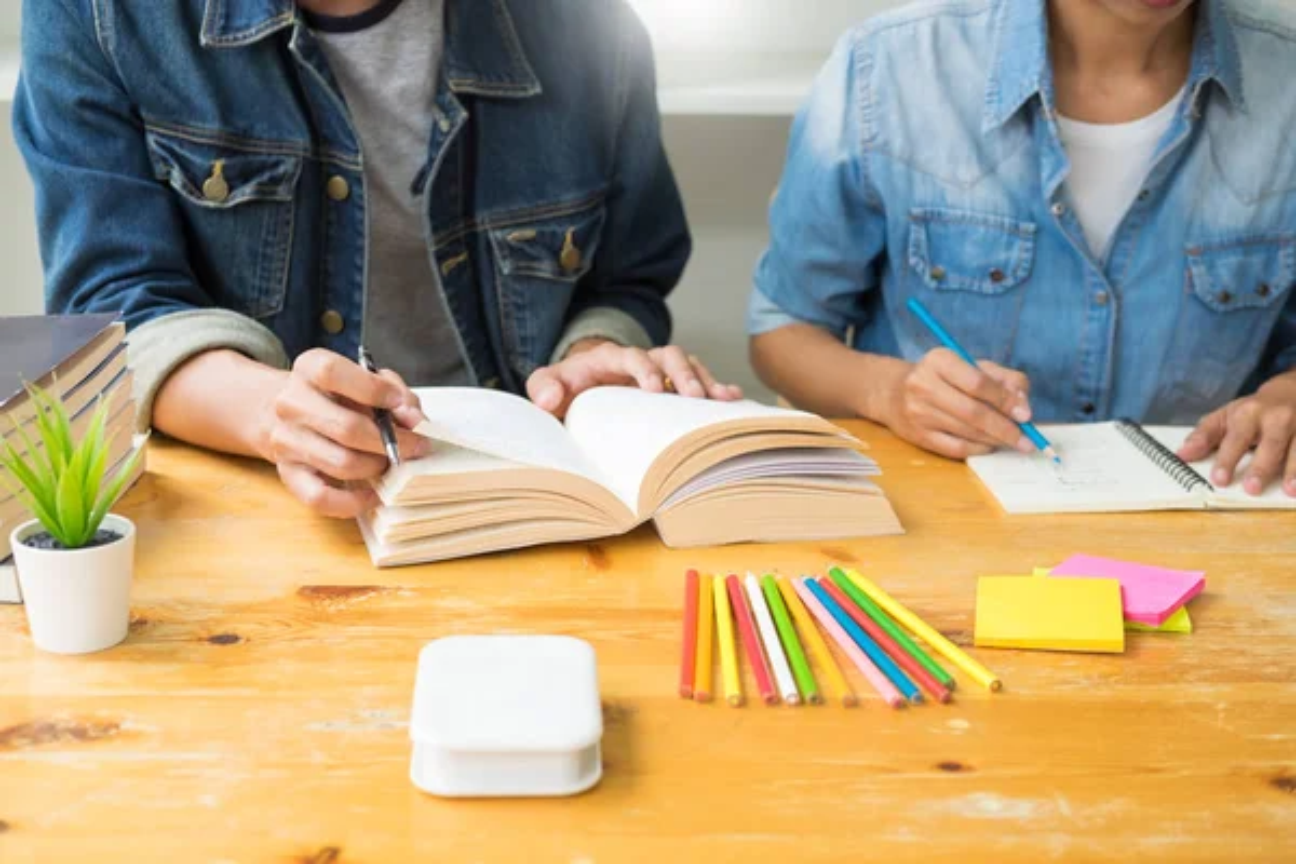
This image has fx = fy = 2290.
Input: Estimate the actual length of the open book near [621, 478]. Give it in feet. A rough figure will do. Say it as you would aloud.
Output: One foot.
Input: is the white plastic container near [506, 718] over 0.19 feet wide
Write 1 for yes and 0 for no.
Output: 1
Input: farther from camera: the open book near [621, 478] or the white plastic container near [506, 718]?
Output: The open book.
